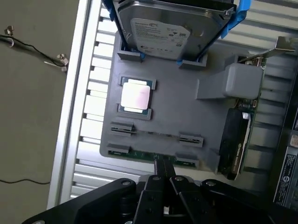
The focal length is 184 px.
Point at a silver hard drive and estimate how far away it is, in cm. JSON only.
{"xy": [162, 32], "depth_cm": 19.3}
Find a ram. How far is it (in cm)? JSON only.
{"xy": [141, 154], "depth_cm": 29.2}
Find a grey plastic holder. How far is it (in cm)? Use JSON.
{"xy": [177, 112], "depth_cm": 29.9}
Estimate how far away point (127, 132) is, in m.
0.279
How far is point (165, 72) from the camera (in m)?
0.295
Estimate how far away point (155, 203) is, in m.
0.080
